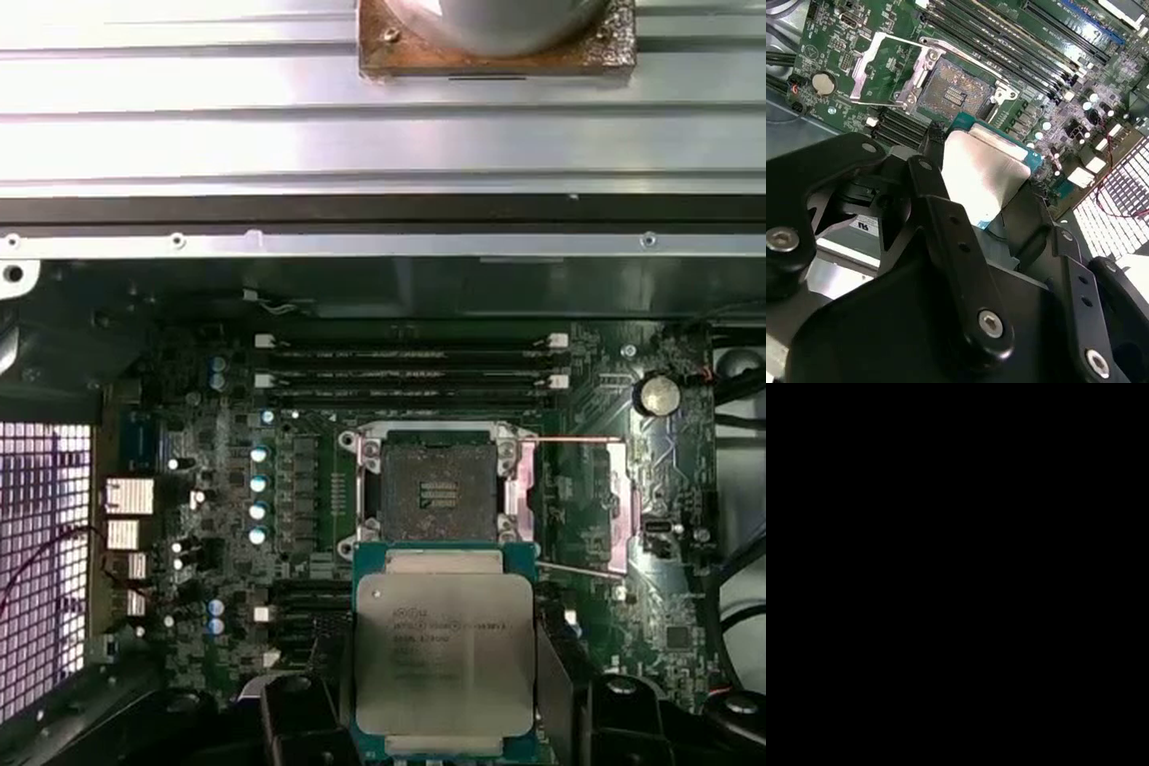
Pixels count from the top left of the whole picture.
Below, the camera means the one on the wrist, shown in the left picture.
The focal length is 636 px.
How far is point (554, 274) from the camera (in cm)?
24.8
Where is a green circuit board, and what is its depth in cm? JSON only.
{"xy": [188, 529], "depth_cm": 32.8}
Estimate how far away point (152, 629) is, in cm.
32.2
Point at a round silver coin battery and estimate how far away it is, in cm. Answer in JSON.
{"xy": [653, 395], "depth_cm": 32.2}
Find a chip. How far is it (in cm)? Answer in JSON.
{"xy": [445, 652], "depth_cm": 15.1}
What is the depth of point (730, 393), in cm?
33.6
